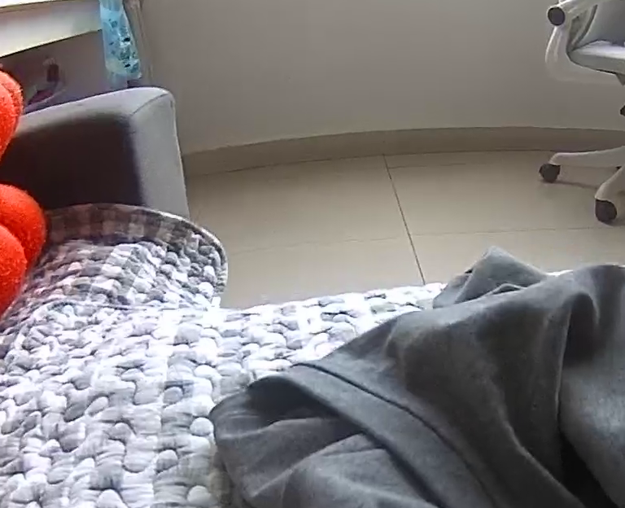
what depth is point column 142, row 236 at
[A] 35.9 inches
[B] 25.0 inches
B
Looking at this photo, what's the depth of point column 511, row 53?
[A] 13.3 inches
[B] 23.8 inches
[C] 42.8 inches
[D] 76.9 inches
D
Between point column 142, row 236 and point column 596, row 476, how far is it?
[A] 21.7 inches
[B] 12.3 inches
[C] 7.0 inches
[D] 38.4 inches
A
how far away is point column 369, row 413 from point column 24, row 76
[A] 145.4 inches
[B] 69.4 inches
B
